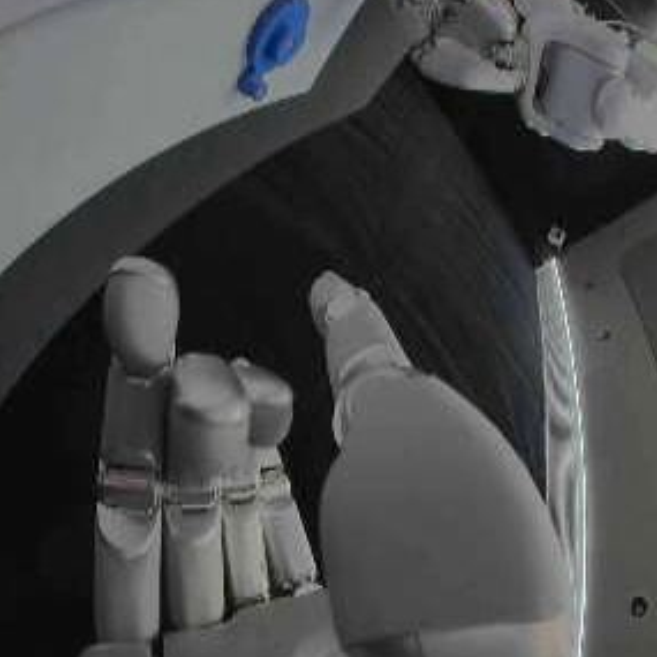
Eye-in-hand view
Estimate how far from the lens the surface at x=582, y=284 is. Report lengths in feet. 6.8 feet.
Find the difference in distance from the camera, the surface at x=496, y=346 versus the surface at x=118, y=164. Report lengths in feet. 4.4 feet.
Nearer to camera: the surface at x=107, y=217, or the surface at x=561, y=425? The surface at x=107, y=217.
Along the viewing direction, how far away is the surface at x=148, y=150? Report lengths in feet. 0.6 feet.
